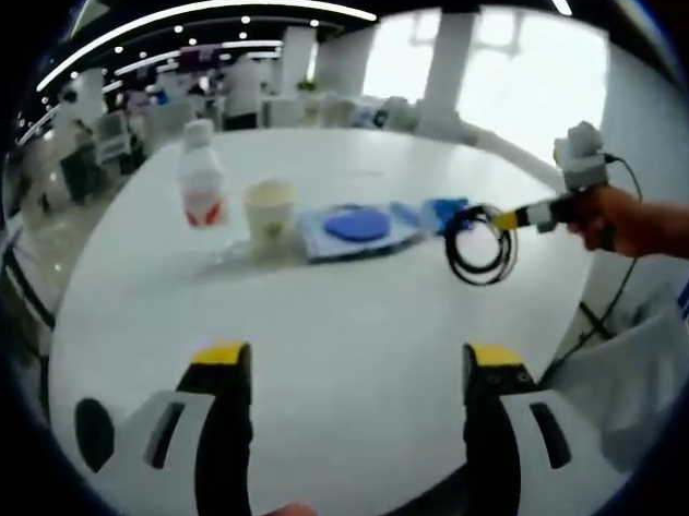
Find the depth of the spot at (456, 328). Give it in feet.
Approx. 0.8 ft.
What is the distance between the camera and the spot at (380, 128)? Give it in feet.
Approx. 7.2 ft.
How far from the camera would you say the spot at (277, 90) is? Give it in feet.
Approx. 13.1 ft.
Guess how far the spot at (391, 92) is from the lens. Give it in feet.
Approx. 10.2 ft.
What's the straight distance from the spot at (277, 90) over to the spot at (380, 128)? Give it in feet.
Approx. 11.5 ft.
